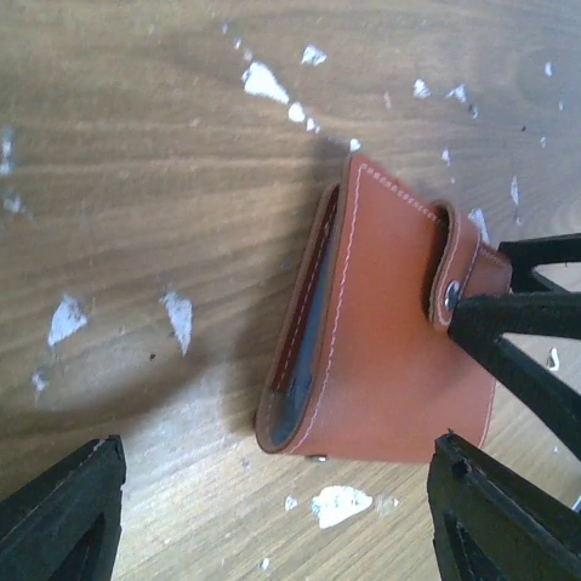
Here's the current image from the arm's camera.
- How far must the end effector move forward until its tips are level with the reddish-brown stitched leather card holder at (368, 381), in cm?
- 3.7 centimeters
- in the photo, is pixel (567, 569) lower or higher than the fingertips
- lower
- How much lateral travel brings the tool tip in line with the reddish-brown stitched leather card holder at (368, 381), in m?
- 0.026 meters right
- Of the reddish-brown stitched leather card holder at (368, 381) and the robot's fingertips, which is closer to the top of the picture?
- the reddish-brown stitched leather card holder at (368, 381)
